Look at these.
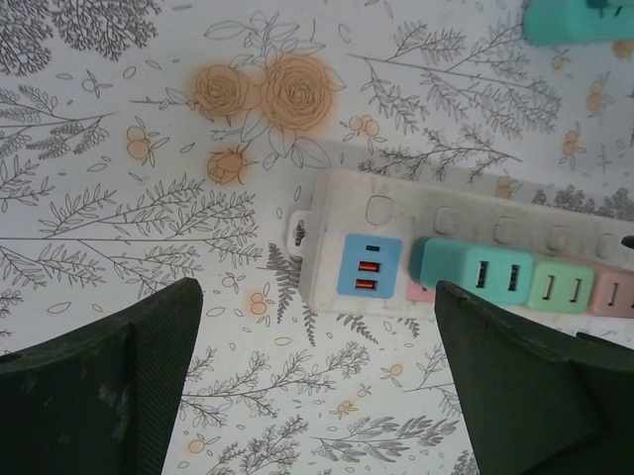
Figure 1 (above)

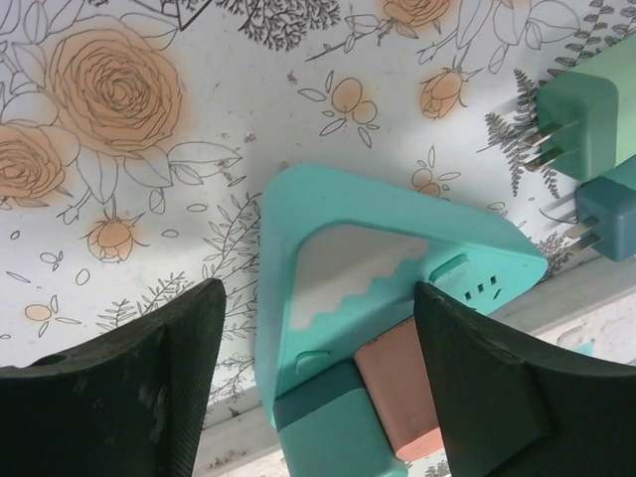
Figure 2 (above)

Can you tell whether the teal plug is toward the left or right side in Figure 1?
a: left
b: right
b
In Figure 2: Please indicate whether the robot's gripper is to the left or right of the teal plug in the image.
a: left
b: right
a
